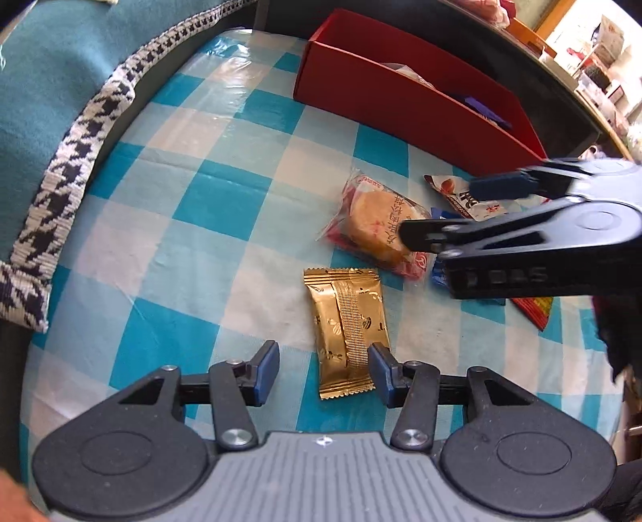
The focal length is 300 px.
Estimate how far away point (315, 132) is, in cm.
24.2
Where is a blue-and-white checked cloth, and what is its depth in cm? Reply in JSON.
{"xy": [192, 241], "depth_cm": 17.4}
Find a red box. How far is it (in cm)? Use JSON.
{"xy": [342, 78], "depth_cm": 22.3}
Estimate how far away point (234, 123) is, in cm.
22.1
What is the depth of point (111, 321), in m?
0.141
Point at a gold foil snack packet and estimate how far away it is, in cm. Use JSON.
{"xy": [346, 296], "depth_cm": 18.1}
